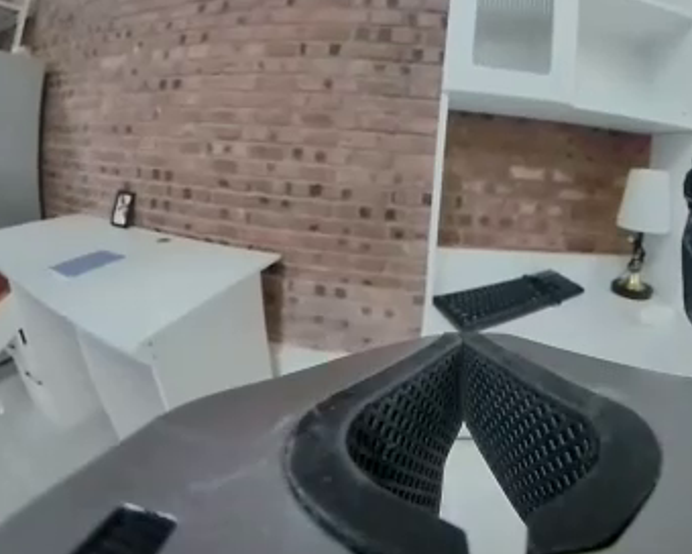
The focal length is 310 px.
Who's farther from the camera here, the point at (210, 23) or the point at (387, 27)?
the point at (210, 23)
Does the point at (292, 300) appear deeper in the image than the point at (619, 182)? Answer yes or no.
yes
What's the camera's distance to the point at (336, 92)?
approx. 35.2 inches
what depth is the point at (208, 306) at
approx. 33.1 inches
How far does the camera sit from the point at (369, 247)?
approx. 41.6 inches
